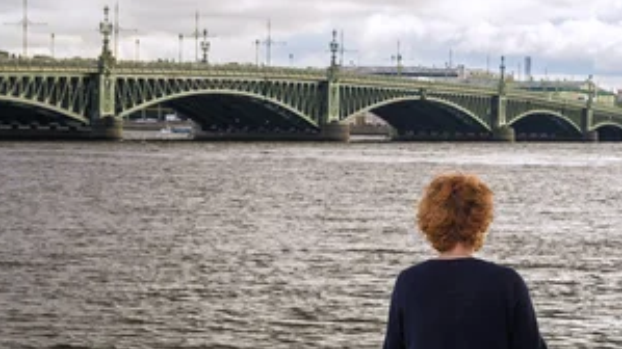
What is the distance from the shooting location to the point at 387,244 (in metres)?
24.9

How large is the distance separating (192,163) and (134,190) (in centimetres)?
2247

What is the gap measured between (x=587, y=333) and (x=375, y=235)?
1238 centimetres

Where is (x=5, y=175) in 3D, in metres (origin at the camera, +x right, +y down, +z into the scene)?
(-9.13, 0.04, 46.26)

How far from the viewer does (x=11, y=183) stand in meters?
41.6

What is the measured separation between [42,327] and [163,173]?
37178 millimetres

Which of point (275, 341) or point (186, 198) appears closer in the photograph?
point (275, 341)

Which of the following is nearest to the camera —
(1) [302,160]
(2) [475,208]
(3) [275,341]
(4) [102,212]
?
(2) [475,208]

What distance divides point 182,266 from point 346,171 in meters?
36.4

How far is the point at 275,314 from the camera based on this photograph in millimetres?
15552

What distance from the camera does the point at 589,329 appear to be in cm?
1472

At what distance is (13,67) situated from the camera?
235 feet

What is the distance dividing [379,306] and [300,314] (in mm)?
1237

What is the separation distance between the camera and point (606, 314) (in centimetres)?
1585

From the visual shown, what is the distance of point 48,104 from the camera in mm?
76707

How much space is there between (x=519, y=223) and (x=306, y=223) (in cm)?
465

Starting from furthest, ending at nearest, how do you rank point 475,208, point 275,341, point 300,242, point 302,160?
point 302,160 → point 300,242 → point 275,341 → point 475,208

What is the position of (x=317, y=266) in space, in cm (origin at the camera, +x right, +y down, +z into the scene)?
(9, 127, 2090)

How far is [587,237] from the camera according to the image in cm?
2741

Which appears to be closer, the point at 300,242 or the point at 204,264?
the point at 204,264

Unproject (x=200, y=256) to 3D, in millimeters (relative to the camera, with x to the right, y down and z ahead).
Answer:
(-1594, 1192, 22188)

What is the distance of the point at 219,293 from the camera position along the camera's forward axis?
57.0 feet

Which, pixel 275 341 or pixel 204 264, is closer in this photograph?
pixel 275 341
